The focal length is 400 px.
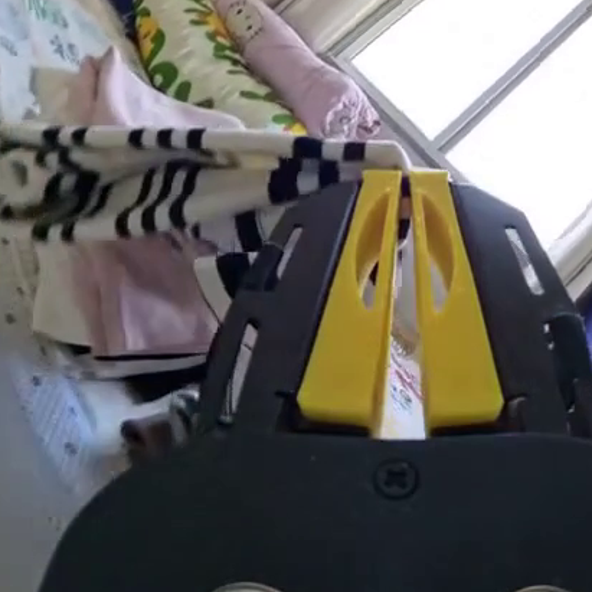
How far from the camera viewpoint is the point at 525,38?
1.485 meters

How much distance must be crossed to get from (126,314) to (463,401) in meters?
0.375

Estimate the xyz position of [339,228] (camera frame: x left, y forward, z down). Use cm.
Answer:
(-1.0, 9.9, -1.6)

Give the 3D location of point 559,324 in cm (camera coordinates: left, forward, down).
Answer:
(-5.1, 7.0, 0.9)

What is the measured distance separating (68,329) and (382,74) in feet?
6.416

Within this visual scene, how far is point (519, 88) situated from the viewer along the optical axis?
5.063ft

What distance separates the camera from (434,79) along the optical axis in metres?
1.701

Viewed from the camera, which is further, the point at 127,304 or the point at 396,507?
the point at 127,304

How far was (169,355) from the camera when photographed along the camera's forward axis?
42.5 cm

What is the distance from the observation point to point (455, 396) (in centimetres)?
6.8

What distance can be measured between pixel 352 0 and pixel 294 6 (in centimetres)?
28.4

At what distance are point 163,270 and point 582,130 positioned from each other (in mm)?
1899

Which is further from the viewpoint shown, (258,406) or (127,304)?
(127,304)

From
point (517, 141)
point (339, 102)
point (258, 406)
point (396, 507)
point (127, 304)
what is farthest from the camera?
point (517, 141)

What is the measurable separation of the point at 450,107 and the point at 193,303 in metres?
1.742

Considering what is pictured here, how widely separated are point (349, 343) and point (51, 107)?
523mm

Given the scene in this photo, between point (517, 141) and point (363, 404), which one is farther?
point (517, 141)

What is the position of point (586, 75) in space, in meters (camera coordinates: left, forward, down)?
(-1.389, 1.387, -0.998)

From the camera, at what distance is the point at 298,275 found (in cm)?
9.2

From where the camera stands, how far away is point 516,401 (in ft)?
0.208

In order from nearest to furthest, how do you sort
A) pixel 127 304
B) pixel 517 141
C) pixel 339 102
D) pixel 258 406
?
pixel 258 406 → pixel 127 304 → pixel 339 102 → pixel 517 141

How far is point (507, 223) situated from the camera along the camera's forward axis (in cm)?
8.9

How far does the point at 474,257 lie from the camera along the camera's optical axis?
0.279ft
